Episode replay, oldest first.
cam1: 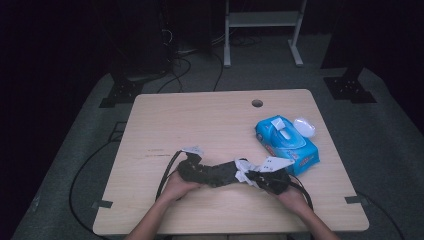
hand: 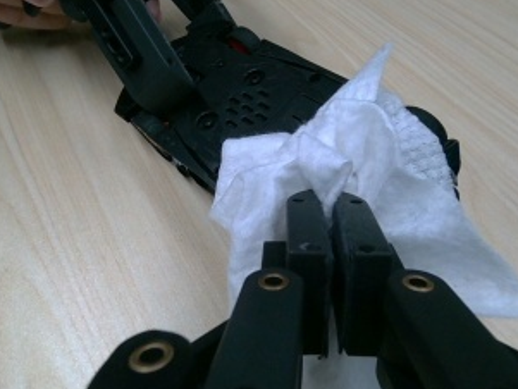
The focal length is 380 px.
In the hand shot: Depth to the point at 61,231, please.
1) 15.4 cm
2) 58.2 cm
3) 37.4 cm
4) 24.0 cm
1

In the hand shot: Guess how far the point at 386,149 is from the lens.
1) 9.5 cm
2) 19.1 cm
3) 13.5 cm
1

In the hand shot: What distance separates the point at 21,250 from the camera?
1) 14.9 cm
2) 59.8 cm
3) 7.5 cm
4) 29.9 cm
1

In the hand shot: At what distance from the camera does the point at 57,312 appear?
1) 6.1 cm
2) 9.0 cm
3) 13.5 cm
3

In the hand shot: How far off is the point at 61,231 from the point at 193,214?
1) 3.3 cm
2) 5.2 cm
2

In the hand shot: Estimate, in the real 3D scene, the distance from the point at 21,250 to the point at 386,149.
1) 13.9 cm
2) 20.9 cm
1

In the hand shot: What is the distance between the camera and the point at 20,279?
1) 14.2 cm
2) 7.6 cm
1

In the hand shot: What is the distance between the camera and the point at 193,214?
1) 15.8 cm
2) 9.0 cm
1

